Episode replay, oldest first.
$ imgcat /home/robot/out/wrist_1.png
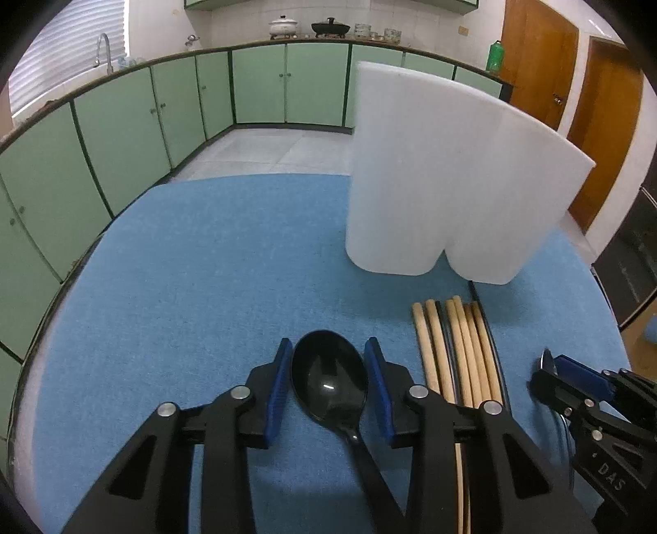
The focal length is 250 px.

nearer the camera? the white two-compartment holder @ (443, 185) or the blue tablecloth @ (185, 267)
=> Of the white two-compartment holder @ (443, 185) and the blue tablecloth @ (185, 267), nearest the camera position is the white two-compartment holder.
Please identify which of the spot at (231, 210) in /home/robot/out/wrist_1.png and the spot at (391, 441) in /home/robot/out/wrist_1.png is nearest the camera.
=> Of the spot at (231, 210) in /home/robot/out/wrist_1.png and the spot at (391, 441) in /home/robot/out/wrist_1.png, the shallower in depth is the spot at (391, 441) in /home/robot/out/wrist_1.png.
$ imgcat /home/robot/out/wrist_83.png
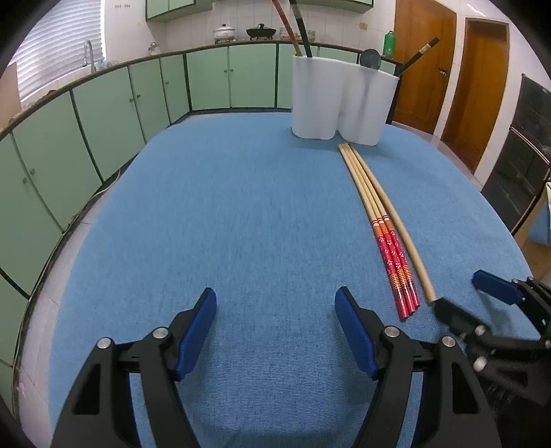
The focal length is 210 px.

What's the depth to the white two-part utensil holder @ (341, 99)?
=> The distance from the camera to the white two-part utensil holder @ (341, 99) is 23.6 cm.
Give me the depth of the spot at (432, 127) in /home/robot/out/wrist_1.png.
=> The photo places the spot at (432, 127) in /home/robot/out/wrist_1.png at a depth of 8.0 cm.
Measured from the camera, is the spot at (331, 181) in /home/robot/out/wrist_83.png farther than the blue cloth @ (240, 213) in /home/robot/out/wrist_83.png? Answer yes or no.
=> Yes
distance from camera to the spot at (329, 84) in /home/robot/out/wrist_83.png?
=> The spot at (329, 84) in /home/robot/out/wrist_83.png lies at roughly 21.3 cm from the camera.
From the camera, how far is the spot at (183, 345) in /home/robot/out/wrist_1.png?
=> The spot at (183, 345) in /home/robot/out/wrist_1.png has a depth from the camera of 12.3 cm.
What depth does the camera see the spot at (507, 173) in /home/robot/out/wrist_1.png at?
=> The z-distance from the camera to the spot at (507, 173) in /home/robot/out/wrist_1.png is 9.6 cm.
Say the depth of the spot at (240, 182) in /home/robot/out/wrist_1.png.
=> The depth of the spot at (240, 182) in /home/robot/out/wrist_1.png is 22.9 cm.
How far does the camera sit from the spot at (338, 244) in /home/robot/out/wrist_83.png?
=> From where the picture was taken, the spot at (338, 244) in /home/robot/out/wrist_83.png is about 15.9 cm away.
